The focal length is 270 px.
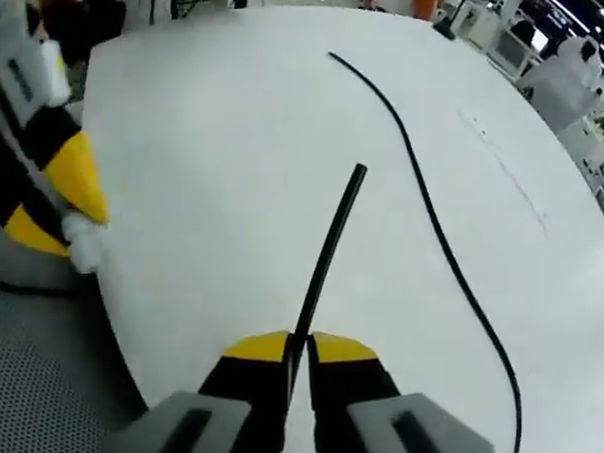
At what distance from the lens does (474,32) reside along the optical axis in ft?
9.798

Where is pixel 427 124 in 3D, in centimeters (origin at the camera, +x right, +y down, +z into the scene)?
(19.2, -15.4, 35.6)

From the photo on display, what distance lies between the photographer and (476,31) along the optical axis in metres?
2.959

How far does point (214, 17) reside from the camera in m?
0.404

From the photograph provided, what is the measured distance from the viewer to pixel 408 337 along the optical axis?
0.209 meters

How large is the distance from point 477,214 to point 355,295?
0.209 meters

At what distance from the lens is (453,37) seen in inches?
26.22

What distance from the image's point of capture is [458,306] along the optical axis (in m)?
0.231

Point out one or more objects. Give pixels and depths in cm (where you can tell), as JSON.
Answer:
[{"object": "gland", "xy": [89, 248], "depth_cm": 10.1}, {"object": "thin black cable", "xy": [323, 252]}]

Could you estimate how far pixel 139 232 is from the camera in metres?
0.205

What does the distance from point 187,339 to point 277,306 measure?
76 millimetres

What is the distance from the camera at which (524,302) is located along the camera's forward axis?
249mm

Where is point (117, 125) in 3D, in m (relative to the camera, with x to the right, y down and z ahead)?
(-0.220, -0.117, 0.248)

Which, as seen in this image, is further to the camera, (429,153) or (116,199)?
(429,153)

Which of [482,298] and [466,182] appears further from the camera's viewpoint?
[466,182]

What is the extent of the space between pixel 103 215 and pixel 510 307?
389mm

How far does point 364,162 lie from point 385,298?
15.1 centimetres

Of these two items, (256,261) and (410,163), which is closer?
(256,261)
